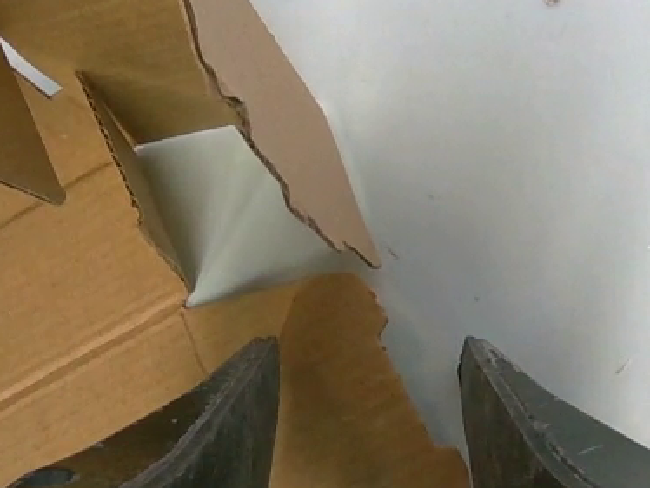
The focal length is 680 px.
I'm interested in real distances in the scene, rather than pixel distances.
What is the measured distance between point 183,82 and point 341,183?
4.5cm

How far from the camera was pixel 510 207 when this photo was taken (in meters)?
0.165

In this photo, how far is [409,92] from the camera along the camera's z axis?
182 mm

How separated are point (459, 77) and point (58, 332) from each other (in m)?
0.127

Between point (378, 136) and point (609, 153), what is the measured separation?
0.058m

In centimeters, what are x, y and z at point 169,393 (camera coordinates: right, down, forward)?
(-3.9, 3.8, 17.2)

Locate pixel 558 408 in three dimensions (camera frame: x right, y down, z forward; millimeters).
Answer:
(35, 25, 98)

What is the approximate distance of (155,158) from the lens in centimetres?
19.5

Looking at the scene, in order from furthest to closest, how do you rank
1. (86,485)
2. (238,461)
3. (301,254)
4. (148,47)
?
(301,254) → (148,47) → (238,461) → (86,485)

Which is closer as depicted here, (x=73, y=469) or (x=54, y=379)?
(x=73, y=469)

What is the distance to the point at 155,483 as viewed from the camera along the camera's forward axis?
7.4 centimetres

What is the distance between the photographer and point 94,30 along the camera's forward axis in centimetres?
14.8

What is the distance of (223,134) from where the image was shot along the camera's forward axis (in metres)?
0.194

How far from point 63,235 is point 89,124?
0.105 ft

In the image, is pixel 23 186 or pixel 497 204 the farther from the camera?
pixel 497 204

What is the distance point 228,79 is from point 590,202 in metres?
0.098

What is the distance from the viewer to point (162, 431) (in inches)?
3.68

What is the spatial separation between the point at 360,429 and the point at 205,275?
59 mm

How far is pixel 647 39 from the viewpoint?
16.8 cm

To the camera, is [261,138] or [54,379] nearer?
[261,138]

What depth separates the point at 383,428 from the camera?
155 millimetres

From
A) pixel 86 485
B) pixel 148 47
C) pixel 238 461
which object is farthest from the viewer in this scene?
pixel 148 47

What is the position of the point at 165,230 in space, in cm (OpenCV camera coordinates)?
(-4.2, -0.3, 18.4)
